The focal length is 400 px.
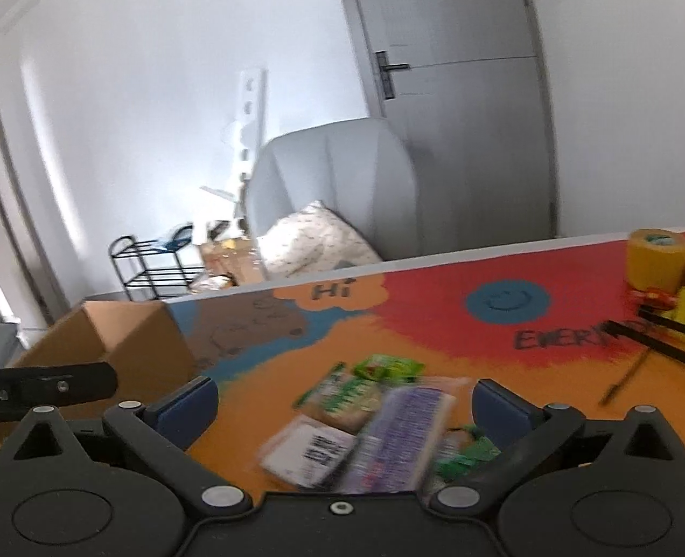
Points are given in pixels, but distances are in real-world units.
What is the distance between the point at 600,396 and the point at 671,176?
89.5cm

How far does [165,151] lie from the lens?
2052 millimetres

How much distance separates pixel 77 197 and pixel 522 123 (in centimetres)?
275.5

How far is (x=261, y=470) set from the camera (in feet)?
0.925

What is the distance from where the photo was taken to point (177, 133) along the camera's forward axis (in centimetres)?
199.4

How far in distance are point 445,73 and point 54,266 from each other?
285.9 cm

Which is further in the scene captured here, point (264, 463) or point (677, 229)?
point (677, 229)

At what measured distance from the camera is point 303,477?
0.781 feet

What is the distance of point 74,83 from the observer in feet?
6.292

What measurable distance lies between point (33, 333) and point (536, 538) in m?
3.589

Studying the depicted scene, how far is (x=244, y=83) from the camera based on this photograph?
70.40 inches

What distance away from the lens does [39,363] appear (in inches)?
13.23

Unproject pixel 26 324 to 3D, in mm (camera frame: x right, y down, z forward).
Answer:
(-2700, 384, 2639)

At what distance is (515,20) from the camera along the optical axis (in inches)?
57.70

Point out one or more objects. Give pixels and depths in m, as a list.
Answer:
- yellow tape roll [659,258]: 0.325 m
- box [126,338]: 0.298 m
- black rod [680,346]: 0.266 m

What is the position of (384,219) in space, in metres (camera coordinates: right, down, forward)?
(0.110, -0.154, 1.038)

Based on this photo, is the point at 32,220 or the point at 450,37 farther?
the point at 32,220

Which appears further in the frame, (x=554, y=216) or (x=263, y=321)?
(x=554, y=216)
